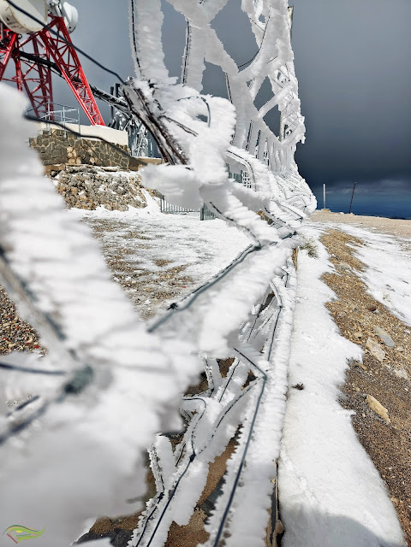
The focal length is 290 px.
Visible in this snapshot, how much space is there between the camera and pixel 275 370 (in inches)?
43.3

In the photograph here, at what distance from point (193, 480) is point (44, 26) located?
53.4 inches

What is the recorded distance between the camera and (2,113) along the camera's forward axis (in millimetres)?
325

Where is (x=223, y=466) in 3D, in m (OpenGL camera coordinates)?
(0.08, -0.87, -1.30)

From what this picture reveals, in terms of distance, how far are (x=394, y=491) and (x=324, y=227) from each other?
432 inches

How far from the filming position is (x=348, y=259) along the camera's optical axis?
658 cm

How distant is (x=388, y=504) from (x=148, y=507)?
122 centimetres

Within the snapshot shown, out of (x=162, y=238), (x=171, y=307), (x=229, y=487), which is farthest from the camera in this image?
(x=162, y=238)

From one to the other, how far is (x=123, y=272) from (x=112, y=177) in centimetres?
788

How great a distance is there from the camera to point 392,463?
1821 millimetres

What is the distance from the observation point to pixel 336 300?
3855 mm

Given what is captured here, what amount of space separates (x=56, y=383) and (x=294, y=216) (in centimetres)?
182

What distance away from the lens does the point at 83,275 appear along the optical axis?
39 centimetres

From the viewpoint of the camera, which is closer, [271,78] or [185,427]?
[185,427]

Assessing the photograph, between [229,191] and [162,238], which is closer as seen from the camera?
[229,191]

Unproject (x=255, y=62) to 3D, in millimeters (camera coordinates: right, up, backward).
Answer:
(318, 1340, -1821)

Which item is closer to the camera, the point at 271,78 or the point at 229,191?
the point at 229,191

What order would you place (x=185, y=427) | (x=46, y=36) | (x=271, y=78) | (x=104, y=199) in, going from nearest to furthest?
(x=185, y=427)
(x=271, y=78)
(x=104, y=199)
(x=46, y=36)

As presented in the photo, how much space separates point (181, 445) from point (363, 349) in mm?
2321

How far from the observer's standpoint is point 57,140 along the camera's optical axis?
33.6 ft

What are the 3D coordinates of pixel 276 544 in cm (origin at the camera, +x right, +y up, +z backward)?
(30, -113, -119)

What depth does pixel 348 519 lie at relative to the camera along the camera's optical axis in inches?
50.4

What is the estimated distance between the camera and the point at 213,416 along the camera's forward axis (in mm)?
1276
